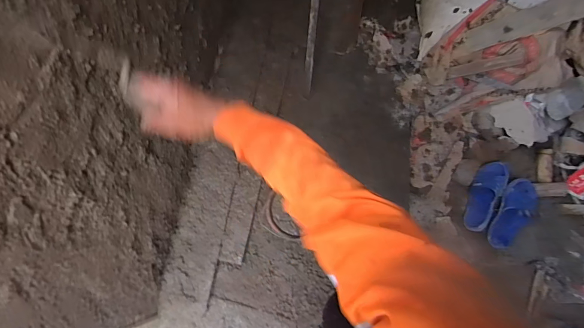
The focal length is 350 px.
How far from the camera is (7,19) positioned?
1.607ft

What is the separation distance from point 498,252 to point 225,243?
100.8cm

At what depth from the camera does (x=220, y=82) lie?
4.635 feet

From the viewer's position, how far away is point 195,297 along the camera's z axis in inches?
48.36

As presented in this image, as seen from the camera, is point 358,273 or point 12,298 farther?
point 12,298

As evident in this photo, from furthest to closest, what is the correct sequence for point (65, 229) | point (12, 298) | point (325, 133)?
1. point (325, 133)
2. point (65, 229)
3. point (12, 298)

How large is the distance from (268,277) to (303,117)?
0.686 metres

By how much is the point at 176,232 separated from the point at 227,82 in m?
0.609

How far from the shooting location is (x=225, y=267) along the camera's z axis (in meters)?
1.301

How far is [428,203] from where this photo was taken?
4.524 ft

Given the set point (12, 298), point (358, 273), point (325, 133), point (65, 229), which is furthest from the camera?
point (325, 133)

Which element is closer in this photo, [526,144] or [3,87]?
[3,87]

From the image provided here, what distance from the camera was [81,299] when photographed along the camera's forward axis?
769mm

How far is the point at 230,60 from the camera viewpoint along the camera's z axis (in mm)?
1494

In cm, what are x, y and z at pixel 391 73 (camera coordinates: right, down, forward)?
(42.4, -38.3, 149.3)

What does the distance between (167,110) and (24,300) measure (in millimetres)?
447

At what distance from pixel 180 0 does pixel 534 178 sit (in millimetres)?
1402

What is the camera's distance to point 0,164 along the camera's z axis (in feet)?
1.716

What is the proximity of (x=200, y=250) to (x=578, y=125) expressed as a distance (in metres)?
1.495

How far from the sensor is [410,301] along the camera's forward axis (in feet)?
0.794

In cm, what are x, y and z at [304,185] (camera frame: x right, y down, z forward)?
(1.5, 2.7, 44.0)

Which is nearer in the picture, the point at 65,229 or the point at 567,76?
the point at 65,229

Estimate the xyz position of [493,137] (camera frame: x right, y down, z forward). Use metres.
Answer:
(0.821, -0.106, 1.427)
